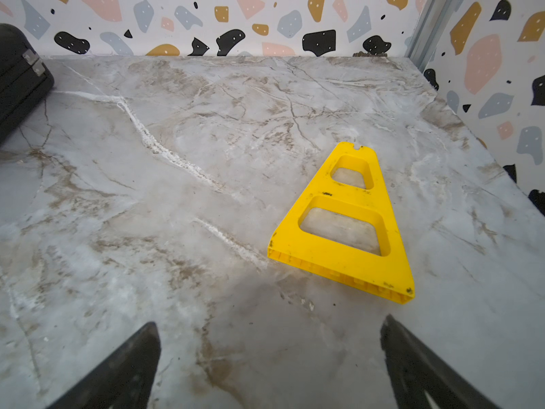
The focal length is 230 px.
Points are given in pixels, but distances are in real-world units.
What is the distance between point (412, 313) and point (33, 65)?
1.411 feet

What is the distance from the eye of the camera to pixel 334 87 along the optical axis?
1.008 ft

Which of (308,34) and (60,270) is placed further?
(308,34)

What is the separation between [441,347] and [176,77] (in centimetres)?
37.6

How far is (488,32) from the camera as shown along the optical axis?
0.297 meters

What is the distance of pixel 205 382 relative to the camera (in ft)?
0.415

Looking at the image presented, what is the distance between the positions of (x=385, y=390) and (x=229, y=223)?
0.139 meters

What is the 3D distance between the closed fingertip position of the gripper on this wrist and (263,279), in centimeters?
6.4

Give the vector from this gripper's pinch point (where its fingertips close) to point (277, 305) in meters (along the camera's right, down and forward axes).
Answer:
(0.002, 0.012, 0.055)

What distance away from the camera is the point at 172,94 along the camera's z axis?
28.6 cm

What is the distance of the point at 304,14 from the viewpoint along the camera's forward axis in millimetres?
355

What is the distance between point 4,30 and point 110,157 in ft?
0.562

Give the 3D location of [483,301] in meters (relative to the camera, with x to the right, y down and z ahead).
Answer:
(0.143, 0.062, 0.156)

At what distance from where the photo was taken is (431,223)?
0.190 meters

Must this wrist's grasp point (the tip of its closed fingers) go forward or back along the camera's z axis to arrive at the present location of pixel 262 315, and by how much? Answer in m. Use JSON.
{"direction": "forward", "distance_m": 0.051}

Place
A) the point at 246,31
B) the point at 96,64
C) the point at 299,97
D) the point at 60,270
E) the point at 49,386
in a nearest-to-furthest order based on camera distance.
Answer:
the point at 49,386
the point at 60,270
the point at 299,97
the point at 96,64
the point at 246,31

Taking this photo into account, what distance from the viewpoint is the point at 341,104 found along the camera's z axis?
28.5 cm

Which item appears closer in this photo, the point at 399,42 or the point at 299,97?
the point at 299,97

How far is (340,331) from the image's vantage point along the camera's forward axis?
14.3 centimetres

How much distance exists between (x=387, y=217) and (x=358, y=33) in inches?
13.59

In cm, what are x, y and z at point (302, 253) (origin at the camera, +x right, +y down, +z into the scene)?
(2.0, 3.1, 15.4)

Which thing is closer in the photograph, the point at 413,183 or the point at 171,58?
the point at 413,183

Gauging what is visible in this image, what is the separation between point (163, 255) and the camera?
16.7 centimetres

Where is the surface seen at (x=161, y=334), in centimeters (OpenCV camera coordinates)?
(-6.7, 7.3, 13.9)

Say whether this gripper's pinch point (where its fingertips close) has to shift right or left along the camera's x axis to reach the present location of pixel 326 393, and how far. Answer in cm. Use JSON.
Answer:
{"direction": "right", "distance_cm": 2.9}

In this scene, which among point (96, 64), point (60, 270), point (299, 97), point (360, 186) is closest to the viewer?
point (60, 270)

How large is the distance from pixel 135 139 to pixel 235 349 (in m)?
0.212
